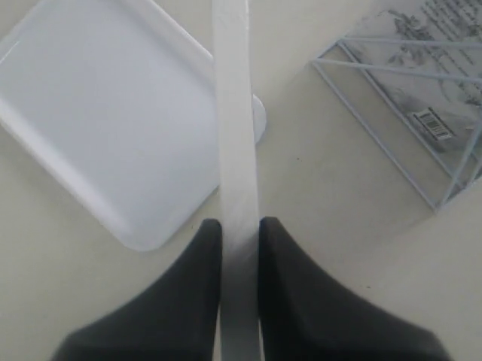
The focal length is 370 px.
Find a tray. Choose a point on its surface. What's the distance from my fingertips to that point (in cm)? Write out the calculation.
Where the fingertips would meet: pixel (244, 262), depth ≈ 12.0 cm
Tray: pixel (105, 113), depth ≈ 39.0 cm
Ahead = object depth − fingertip depth = 39.0 − 12.0 = 27.0 cm
Right of the fingertips ≈ -14.1 cm
Down from the fingertips ≈ -8.5 cm
Distance = √(ahead² + right² + down²) = √(27.0² + (-14.1)² + (-8.5)²) = 31.6 cm
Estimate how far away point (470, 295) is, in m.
0.358
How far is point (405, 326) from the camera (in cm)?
6.0
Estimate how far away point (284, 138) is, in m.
0.380
